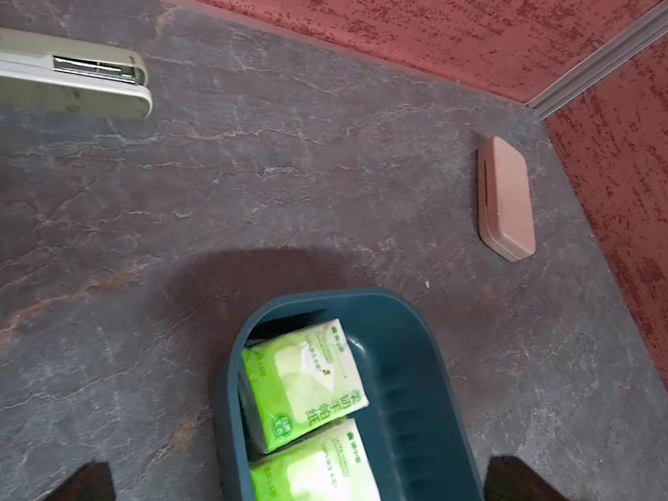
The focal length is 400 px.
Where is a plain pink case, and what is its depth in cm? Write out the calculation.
Location: (505, 213)
Edges: (496, 136), (509, 260)
Apparent span = √((509 - 496)² + (260 - 136)²) = 125 px
True span ≈ 16.6 cm
Depth = focal length × true span / apparent span = 400 × 16.6 / 125 = 53.1 cm
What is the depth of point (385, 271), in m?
0.384
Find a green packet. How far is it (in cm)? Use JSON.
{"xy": [318, 500], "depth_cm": 20.9}
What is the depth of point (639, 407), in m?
0.539
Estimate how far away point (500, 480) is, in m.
0.090
